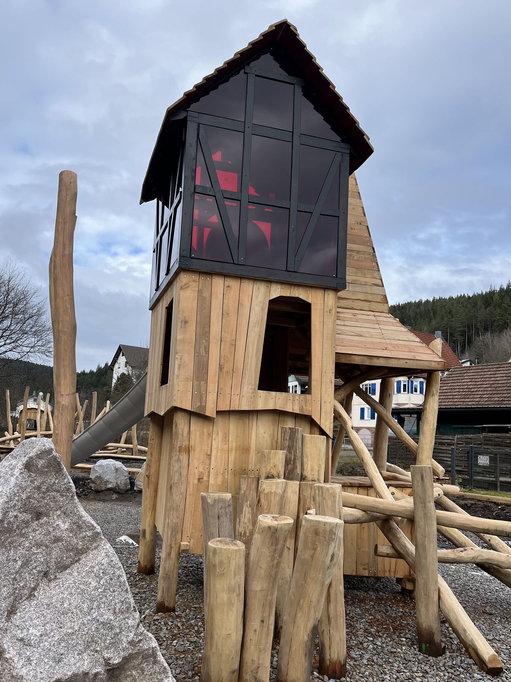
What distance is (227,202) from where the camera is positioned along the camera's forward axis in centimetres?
629

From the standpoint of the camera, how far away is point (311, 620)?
3.54 metres

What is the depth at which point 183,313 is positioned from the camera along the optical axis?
596 centimetres

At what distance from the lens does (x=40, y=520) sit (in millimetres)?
3091

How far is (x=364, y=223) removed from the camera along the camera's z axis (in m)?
8.36

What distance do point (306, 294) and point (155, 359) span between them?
2.49 metres

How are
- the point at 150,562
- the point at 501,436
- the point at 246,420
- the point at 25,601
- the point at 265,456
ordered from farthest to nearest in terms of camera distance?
the point at 501,436 → the point at 150,562 → the point at 246,420 → the point at 265,456 → the point at 25,601

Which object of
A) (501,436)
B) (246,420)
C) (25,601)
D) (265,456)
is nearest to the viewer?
(25,601)

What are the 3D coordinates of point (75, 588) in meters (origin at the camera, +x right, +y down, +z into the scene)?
(-1.01, 1.40, 2.97)

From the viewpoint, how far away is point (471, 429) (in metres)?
24.7

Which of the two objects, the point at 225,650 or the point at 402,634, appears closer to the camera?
the point at 225,650

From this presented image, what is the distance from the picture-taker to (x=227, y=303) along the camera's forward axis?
6.15 meters

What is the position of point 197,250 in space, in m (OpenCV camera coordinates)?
(-0.66, -1.03, 6.10)

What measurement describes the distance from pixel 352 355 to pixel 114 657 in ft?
15.8

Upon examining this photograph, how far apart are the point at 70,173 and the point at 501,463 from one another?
14.9m

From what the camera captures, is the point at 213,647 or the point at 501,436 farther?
the point at 501,436

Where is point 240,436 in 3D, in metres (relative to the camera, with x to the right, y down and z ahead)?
(-0.18, 1.08, 6.06)

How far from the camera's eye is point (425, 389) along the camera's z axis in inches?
285

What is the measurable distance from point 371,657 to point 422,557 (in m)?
0.98

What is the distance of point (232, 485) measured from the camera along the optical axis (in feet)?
19.7

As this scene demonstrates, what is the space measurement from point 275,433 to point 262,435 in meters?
0.15

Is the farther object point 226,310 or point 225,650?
point 226,310

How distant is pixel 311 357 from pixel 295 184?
2.10m
